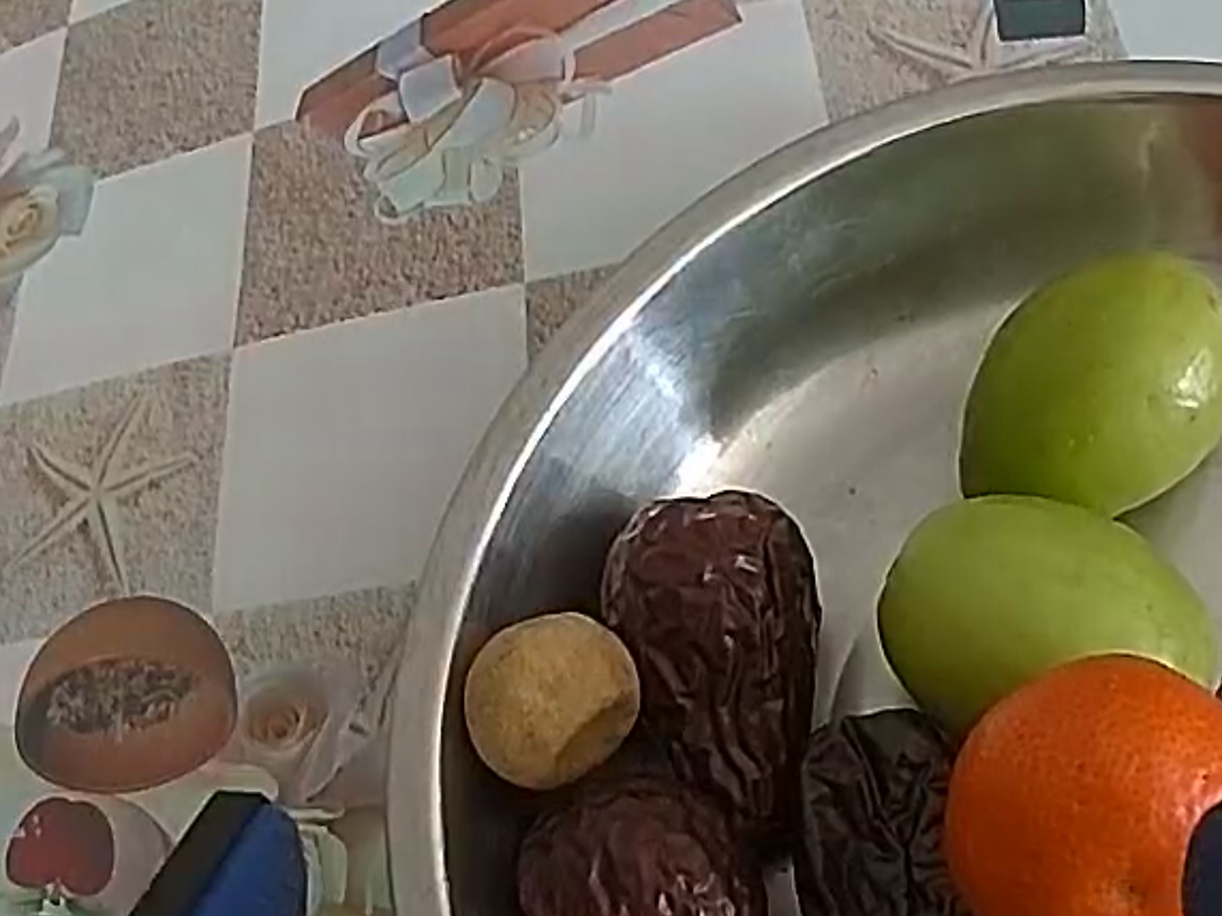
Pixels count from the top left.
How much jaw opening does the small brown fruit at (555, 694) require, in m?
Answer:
0.025
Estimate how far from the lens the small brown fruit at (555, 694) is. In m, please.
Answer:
0.179
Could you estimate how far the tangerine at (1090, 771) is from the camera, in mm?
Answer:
141
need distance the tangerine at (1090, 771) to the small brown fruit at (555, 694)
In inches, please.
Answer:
2.9
